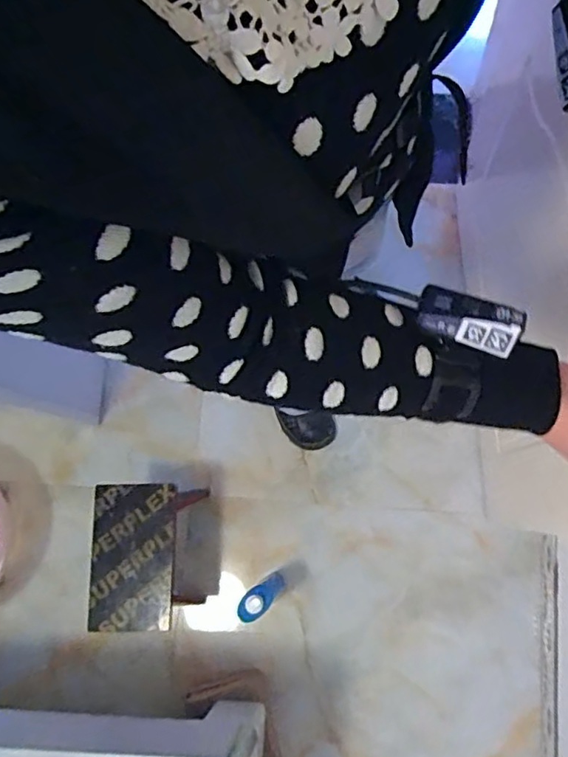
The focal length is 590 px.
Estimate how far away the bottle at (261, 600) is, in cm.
118.1
